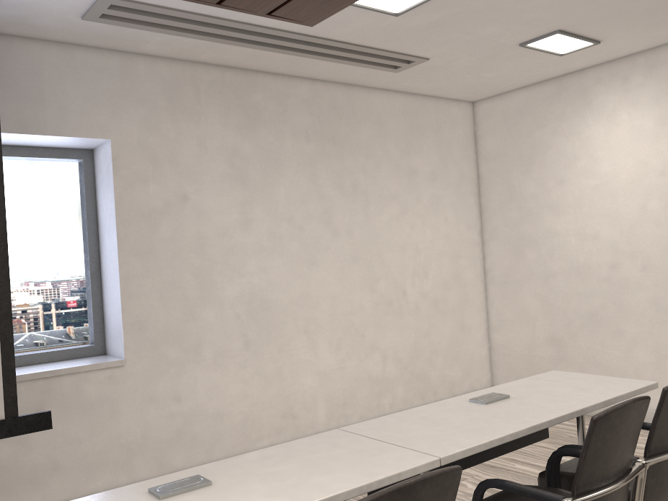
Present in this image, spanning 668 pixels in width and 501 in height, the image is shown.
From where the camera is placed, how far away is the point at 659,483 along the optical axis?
2487mm

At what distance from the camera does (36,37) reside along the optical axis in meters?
3.88

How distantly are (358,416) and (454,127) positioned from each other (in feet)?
9.39

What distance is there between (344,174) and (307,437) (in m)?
3.11

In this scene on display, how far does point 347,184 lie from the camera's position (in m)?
5.30

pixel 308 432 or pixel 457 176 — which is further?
pixel 457 176

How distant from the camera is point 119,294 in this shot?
4.14m

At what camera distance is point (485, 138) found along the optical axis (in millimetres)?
6207

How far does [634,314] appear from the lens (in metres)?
5.10

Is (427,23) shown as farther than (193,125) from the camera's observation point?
No

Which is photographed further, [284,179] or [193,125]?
[284,179]

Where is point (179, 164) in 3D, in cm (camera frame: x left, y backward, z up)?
(106, -442, 59)

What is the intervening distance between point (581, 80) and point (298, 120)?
95.3 inches

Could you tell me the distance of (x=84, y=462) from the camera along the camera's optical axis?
3940 millimetres

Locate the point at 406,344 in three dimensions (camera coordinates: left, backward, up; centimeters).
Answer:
(-64, -562, -82)

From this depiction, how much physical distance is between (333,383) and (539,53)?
9.87ft

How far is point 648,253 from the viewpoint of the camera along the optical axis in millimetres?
4987

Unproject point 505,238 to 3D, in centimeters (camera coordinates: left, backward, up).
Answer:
(-163, -607, 11)

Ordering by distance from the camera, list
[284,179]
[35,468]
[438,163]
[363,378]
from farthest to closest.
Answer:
1. [438,163]
2. [363,378]
3. [284,179]
4. [35,468]

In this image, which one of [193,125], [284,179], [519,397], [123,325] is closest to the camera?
[519,397]

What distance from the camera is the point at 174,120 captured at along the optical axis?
4.41 m

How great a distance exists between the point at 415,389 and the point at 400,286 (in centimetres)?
93

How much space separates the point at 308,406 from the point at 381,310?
1054 millimetres
